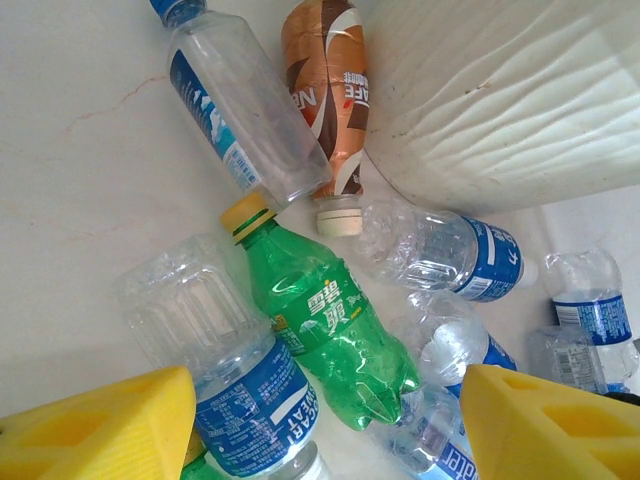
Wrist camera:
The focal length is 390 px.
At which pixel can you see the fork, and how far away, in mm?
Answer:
I can't answer that: there isn't a fork in the photo.
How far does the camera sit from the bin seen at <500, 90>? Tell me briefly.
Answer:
Roughly 215 millimeters.
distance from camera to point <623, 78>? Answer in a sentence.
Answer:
It's roughly 172 millimeters from the lens.
